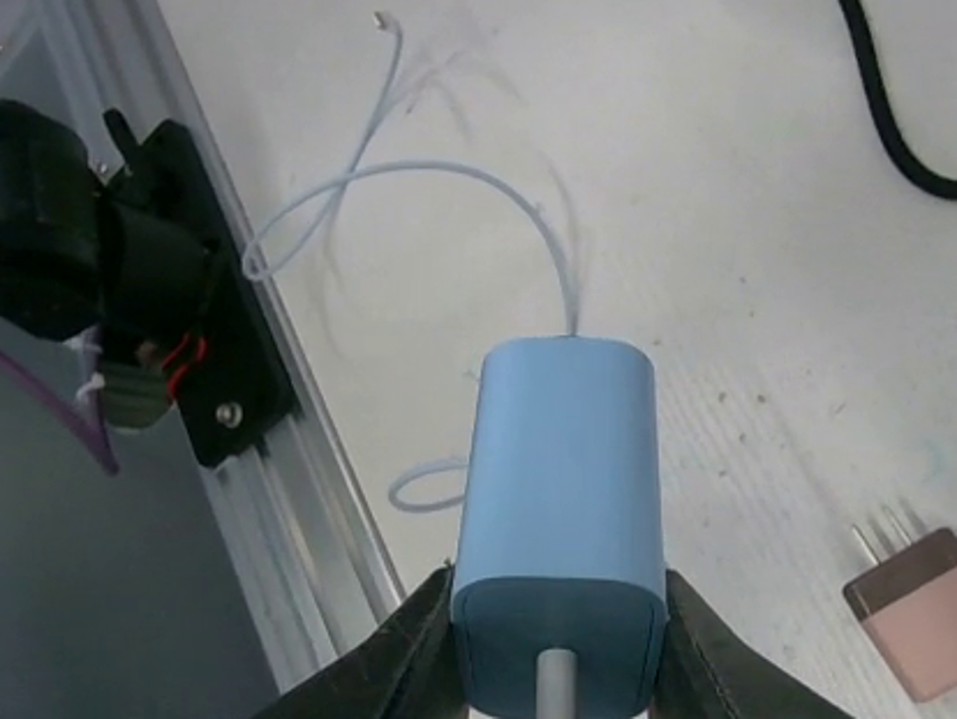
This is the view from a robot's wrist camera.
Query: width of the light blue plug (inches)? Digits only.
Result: 1.1
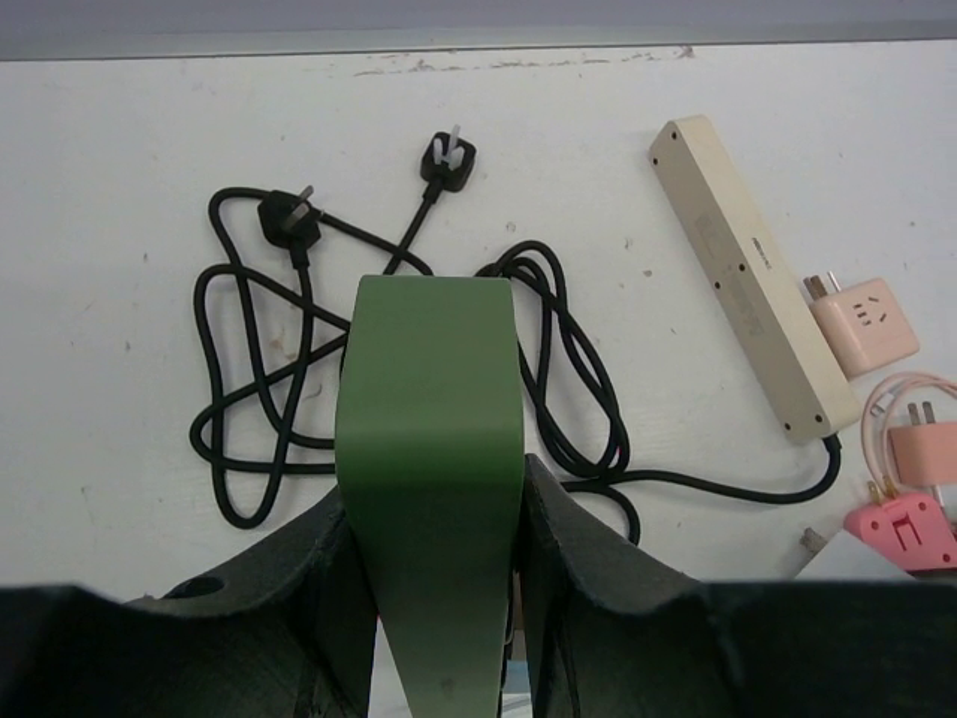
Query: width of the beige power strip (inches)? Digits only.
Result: 2.0
